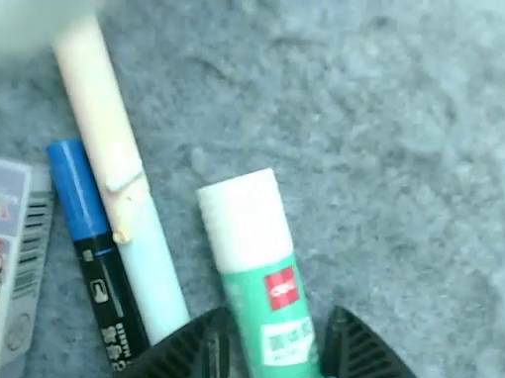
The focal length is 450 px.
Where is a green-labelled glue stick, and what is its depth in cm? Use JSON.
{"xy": [241, 208], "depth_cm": 10.6}
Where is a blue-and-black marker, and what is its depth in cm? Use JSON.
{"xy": [117, 317], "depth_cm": 11.7}
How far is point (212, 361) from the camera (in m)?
0.12
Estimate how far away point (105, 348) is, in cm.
12.0
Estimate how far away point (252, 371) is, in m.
0.12
